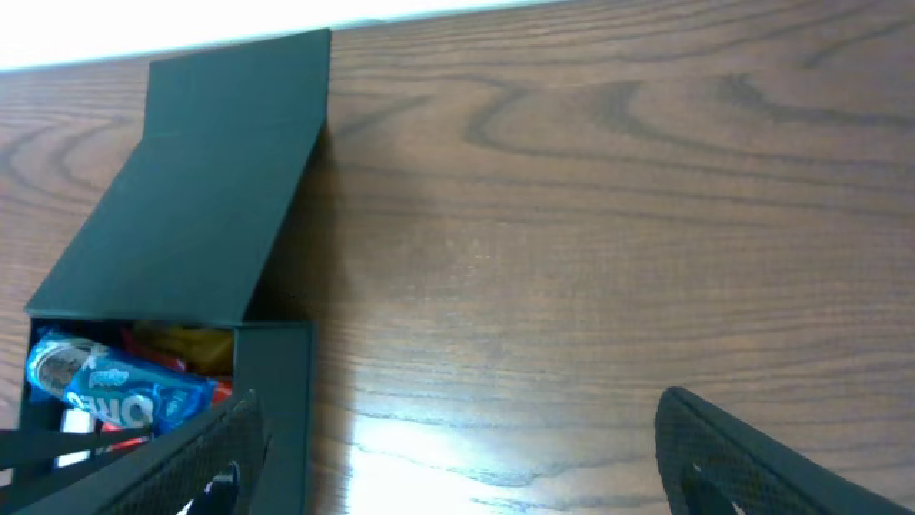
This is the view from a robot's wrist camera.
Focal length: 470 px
Say whether the lid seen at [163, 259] appears up or down from the blue packet in the image.
Options: up | down
up

In the camera image, which side of the blue packet is the gripper on: left or right?
Options: right | left
right

Which way along the left-right axis of the frame is the hand from the lid?
Options: left | right
right

Is advancing the gripper 32 cm enough to take its fingertips past the blue packet?
Options: No | Yes
Yes

Looking at this image, if the gripper moves 47 cm forward, will the fingertips travel beyond the lid?
Options: Yes | No
Yes

